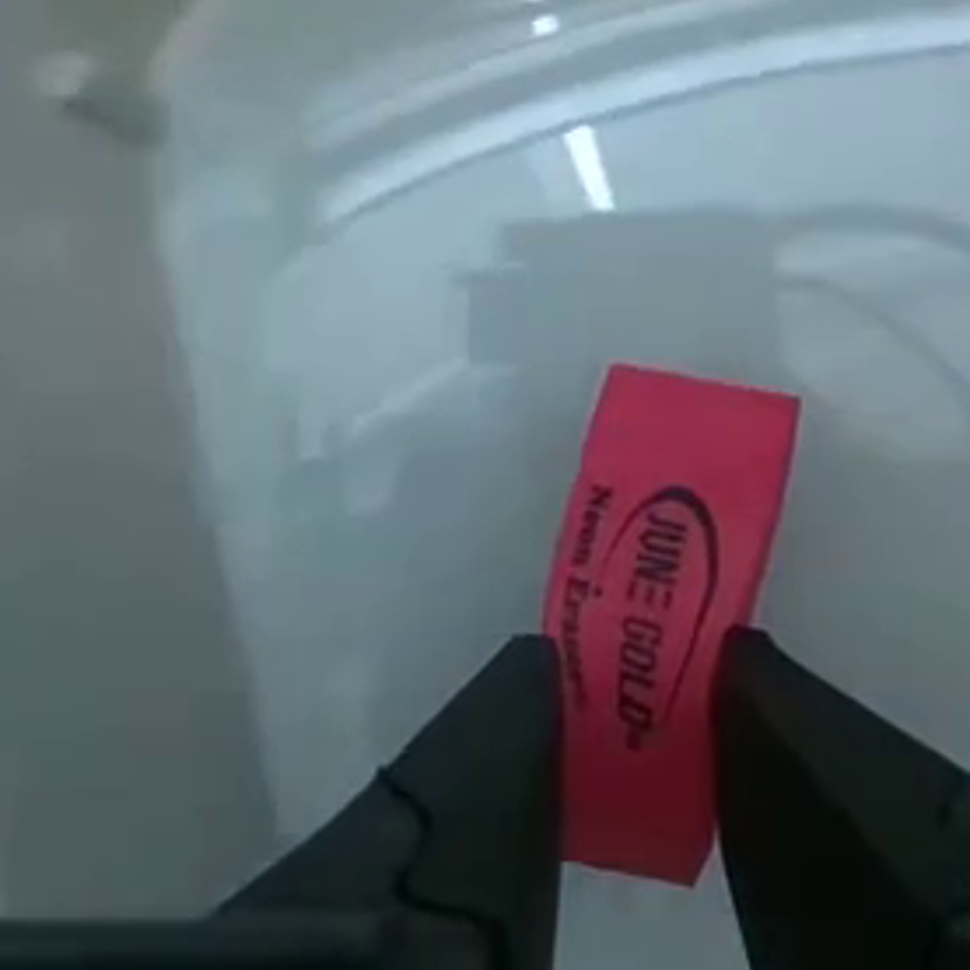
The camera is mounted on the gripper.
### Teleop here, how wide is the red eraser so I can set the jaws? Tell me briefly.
To fit around the red eraser, the fingers should spread 0.6 inches.

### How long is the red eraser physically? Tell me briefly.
The actual length of the red eraser is close to 1.8 inches.

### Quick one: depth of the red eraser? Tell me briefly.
The distance from the camera to the red eraser is 4.1 inches.

